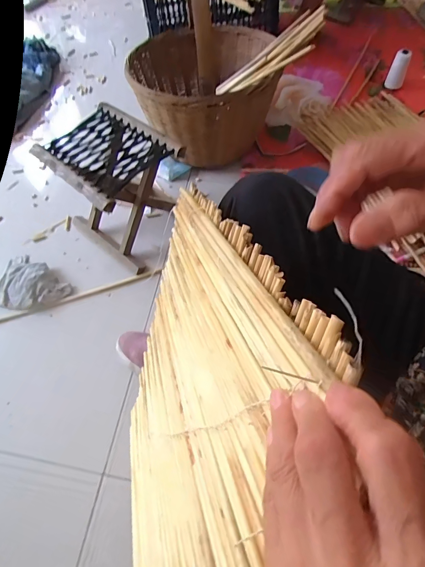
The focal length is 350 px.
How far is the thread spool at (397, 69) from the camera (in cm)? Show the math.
Opposite edges: (407, 49), (390, 90)
Actual size ≈ 14.8 cm
Size in pixels = √((407 − 390)² + (90 − 49)²) = 44 px
Depth = focal length × actual size ÷ size in pixels = 350 × 14.8 ÷ 44 = 117.7 cm
